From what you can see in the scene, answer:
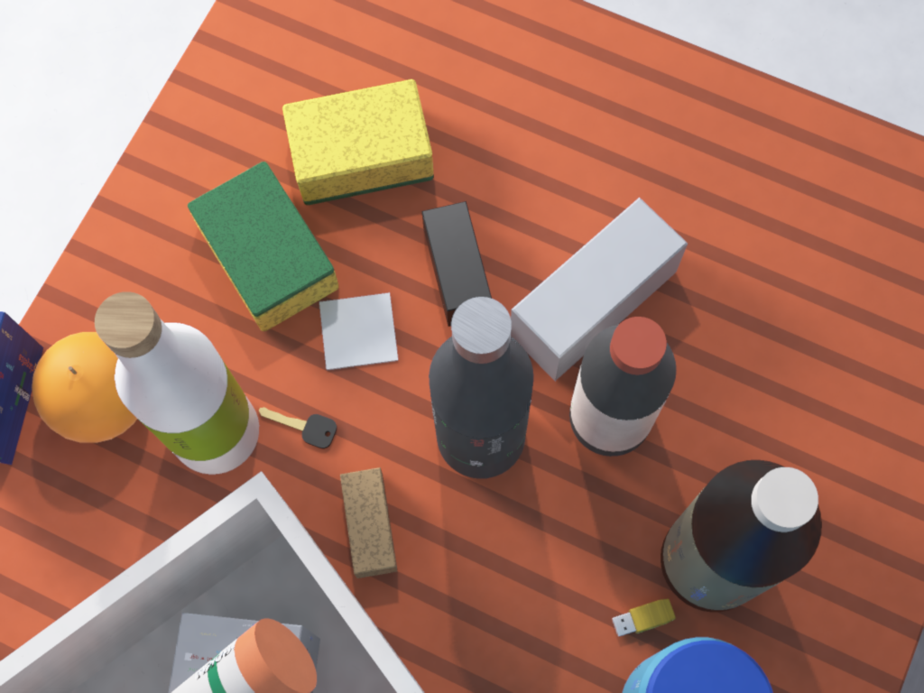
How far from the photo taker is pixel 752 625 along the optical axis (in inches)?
32.18

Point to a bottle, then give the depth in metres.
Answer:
(481, 392), 0.689 metres

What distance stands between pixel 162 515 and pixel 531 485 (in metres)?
0.25

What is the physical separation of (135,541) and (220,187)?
0.25m

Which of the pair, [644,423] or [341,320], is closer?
[644,423]

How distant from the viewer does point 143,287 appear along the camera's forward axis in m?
0.89

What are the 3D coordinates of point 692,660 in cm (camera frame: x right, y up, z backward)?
(12.6, -17.2, -69.5)

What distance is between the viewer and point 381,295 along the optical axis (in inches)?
34.92

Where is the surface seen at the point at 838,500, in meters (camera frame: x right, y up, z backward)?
(0.249, -0.102, -0.841)

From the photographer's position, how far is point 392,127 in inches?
34.80

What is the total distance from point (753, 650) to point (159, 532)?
393 mm

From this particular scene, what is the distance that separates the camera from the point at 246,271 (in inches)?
33.70

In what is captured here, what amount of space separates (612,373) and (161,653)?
343mm

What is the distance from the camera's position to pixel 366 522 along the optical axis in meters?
0.82

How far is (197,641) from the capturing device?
729mm

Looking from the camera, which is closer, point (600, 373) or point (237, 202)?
point (600, 373)

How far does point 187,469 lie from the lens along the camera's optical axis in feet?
2.80

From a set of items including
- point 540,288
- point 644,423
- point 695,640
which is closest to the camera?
point 695,640
